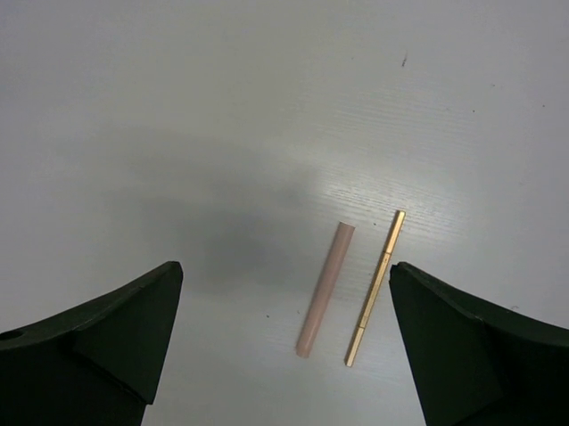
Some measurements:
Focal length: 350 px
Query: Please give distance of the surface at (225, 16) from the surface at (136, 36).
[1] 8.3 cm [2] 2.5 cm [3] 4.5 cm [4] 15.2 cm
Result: 1
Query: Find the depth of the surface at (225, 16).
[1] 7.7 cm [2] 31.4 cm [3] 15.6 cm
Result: 2
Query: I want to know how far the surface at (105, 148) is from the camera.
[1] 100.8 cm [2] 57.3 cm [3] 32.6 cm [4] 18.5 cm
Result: 3
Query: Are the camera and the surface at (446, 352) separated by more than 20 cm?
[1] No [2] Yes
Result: 1
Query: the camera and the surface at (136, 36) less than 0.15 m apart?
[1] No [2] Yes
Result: 1
